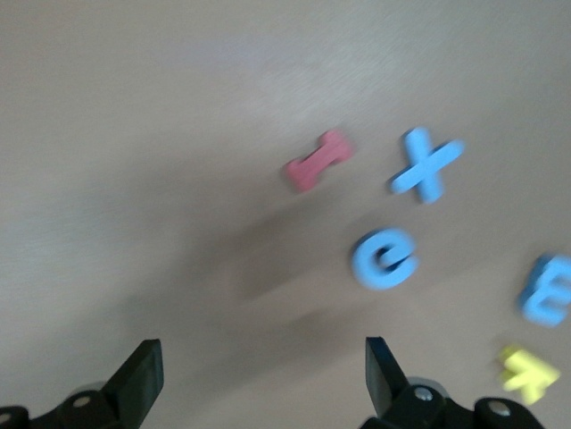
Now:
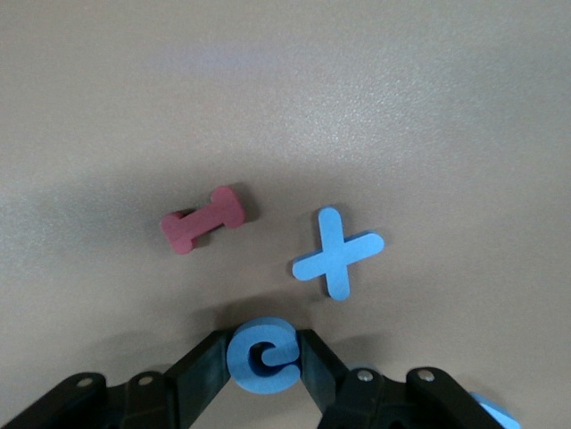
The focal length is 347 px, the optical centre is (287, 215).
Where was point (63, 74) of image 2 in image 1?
[181, 67]
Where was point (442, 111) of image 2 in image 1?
[493, 27]
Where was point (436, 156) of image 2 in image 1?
[493, 67]
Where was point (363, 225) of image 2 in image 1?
[443, 137]
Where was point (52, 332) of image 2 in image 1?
[211, 279]
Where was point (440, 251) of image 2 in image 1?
[507, 145]
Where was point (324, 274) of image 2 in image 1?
[418, 184]
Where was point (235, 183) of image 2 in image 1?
[336, 125]
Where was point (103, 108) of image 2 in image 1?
[218, 88]
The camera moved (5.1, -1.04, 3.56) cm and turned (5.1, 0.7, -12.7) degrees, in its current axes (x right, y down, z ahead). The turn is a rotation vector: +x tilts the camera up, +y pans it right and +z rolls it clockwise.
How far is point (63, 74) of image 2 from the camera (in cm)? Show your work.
Same point in image 1: (181, 67)
Lens distortion: small
Without the rotation = (181, 67) rotated by (-5.1, -0.7, 12.7) degrees = (211, 82)
Shift in x = 211 - 63 = 148 px
Pixels from centre = 211 - 287 = -76 px
Depth = (focal length × move right - pixels from centre × move ahead) / shift = (347 × 5.1 - (-76) × 3.56) / 148 = (1769.7 - (-270.56)) / 148 = 2040.26 / 148 = 13.8 cm
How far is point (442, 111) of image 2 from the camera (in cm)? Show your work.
Same point in image 1: (493, 27)
Lens distortion: small
Without the rotation = (493, 27) rotated by (-5.1, -0.7, 12.7) degrees = (511, 113)
Shift in x = 511 - 442 = 69 px
Pixels from centre = 511 - 287 = 224 px
Depth = (focal length × move right - pixels from centre × move ahead) / shift = (347 × 5.1 - 224 × 3.56) / 69 = (1769.7 - 797.44) / 69 = 972.26 / 69 = 14.1 cm
